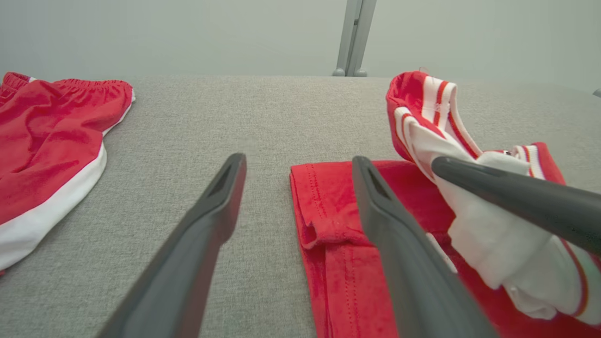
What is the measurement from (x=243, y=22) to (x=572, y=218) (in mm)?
742

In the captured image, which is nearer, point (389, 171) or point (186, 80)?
point (389, 171)

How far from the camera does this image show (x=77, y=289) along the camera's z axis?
0.509ft

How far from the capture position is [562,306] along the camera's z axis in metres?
0.127

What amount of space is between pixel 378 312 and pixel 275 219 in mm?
89

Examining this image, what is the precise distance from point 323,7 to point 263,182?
0.640 m

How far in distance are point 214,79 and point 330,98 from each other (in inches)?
6.89

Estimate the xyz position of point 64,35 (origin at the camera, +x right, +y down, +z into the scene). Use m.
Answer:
(-0.604, -0.340, 0.609)

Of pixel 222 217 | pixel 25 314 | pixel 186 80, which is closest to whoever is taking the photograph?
pixel 222 217

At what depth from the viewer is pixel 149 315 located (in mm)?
52

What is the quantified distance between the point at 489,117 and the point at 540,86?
0.259m

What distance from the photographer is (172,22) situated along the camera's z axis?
2.093ft

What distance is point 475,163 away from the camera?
0.464 feet

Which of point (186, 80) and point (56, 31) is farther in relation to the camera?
point (56, 31)

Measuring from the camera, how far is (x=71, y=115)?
0.882 ft

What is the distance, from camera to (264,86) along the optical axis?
0.377 meters

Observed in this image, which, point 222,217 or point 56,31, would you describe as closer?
point 222,217

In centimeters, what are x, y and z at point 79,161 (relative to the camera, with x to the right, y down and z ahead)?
(-18.8, -0.6, 21.4)

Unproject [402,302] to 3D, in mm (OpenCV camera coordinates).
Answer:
(25, 33, 67)

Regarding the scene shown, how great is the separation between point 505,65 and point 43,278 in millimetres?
1186

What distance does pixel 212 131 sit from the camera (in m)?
0.272

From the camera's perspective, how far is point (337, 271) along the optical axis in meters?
0.170

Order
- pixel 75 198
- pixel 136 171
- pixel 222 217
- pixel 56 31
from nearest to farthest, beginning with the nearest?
1. pixel 222 217
2. pixel 75 198
3. pixel 136 171
4. pixel 56 31
